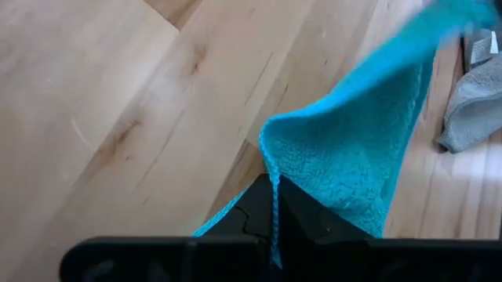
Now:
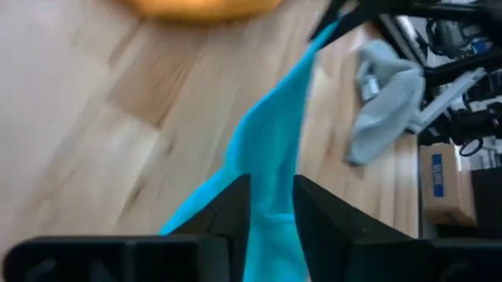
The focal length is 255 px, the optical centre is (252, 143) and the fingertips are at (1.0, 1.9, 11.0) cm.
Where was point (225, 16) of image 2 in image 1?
out of view
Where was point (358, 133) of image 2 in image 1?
[460, 108]
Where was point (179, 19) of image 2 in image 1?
out of view
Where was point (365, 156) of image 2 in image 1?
[464, 140]
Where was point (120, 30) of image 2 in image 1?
out of view
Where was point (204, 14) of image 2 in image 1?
out of view
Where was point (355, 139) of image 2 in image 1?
[454, 116]
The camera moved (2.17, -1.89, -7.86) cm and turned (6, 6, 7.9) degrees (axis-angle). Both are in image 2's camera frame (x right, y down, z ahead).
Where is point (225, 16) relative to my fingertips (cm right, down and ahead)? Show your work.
Same point in image 1: out of view, so can't triangulate
Estimated depth ≈ 21.9 cm
Right of the camera = (x - centre x) × depth / focal length = (225 - 252) × 21.9 / 255 = -2.3 cm
Down from the camera = (y - centre y) × depth / focal length = (16 - 143) × 21.9 / 255 = -10.9 cm
From the fingertips = (right, down, depth) - fingertips = (-2.3, -10.9, 21.9) - (1.0, 1.9, 11.0) = (-3.3, -12.8, 10.9) cm
Is that point where the fingertips would close? no
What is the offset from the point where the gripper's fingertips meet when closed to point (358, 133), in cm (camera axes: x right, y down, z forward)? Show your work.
Same point in image 1: (460, 108)
Lens distortion: small
Without the rotation = (460, 108) rotated by (-6, -6, -7.9) degrees = (412, 112)
Shift in x = 412 - 358 = 54 px
Pixels from centre = 412 - 252 = 160 px
Depth = (focal length × move right - pixels from centre × move ahead) / shift = (255 × 2.17 - 160 × (-7.86)) / 54 = (553.35 - (-1257.6)) / 54 = 1810.95 / 54 = 33.5 cm
Right of the camera = (x - centre x) × depth / focal length = (358 - 252) × 33.5 / 255 = 13.9 cm
Down from the camera = (y - centre y) × depth / focal length = (133 - 143) × 33.5 / 255 = -1.3 cm
From the fingertips = (right, down, depth) - fingertips = (13.9, -1.3, 33.5) - (1.0, 1.9, 11.0) = (12.9, -3.2, 22.5) cm
Is that point where the fingertips would close? no
